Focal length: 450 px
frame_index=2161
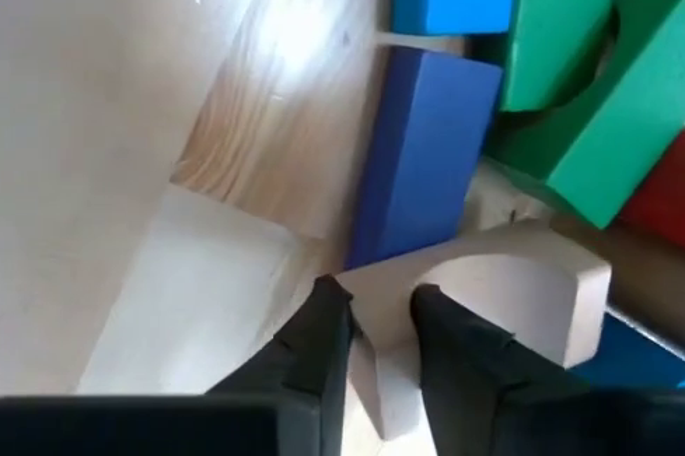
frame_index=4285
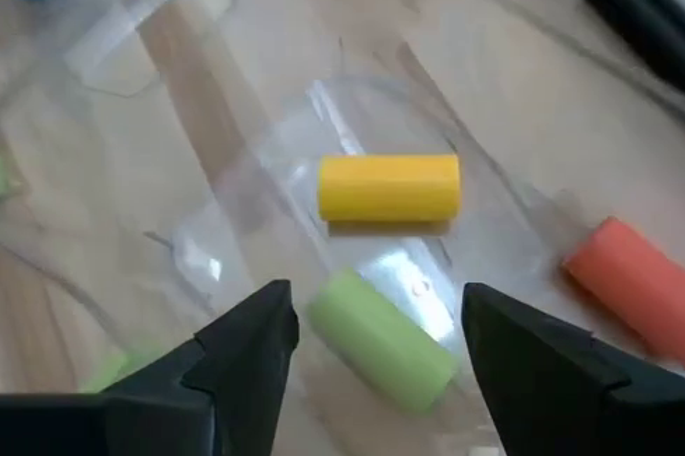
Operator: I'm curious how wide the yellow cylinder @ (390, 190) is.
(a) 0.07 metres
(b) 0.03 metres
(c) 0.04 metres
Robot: (b) 0.03 metres
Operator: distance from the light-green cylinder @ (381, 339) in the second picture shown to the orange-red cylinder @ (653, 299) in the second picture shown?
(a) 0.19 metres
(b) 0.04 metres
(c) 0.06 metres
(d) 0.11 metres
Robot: (d) 0.11 metres
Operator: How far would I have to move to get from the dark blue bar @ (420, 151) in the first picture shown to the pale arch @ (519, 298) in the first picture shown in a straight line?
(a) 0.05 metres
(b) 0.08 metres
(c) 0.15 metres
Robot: (a) 0.05 metres
